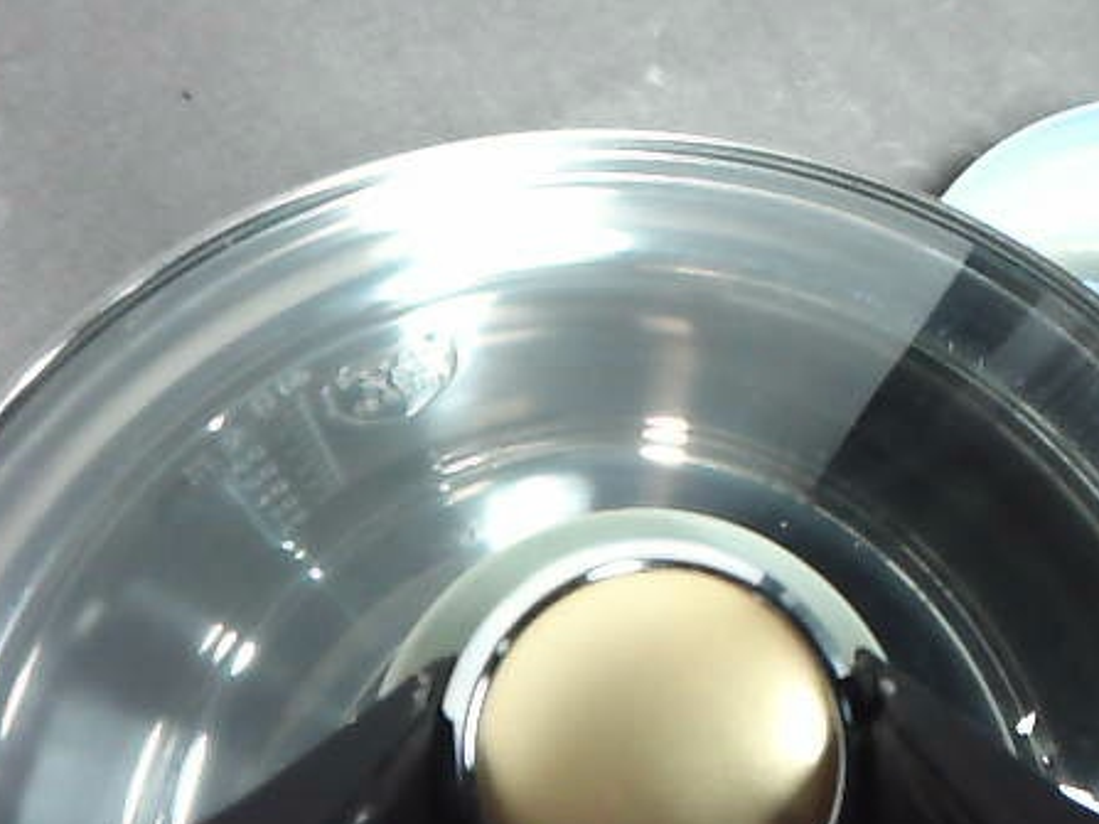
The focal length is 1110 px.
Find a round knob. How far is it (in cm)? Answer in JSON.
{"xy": [660, 734], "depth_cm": 10.7}
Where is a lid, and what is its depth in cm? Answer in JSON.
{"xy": [468, 348], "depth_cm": 21.4}
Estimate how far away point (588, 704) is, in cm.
10.8
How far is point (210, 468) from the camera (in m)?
0.20
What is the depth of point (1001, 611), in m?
0.22
